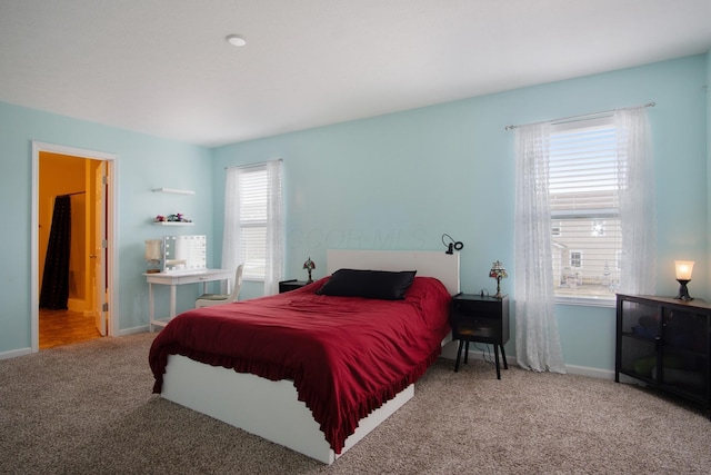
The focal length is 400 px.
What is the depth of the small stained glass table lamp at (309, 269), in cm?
478.9
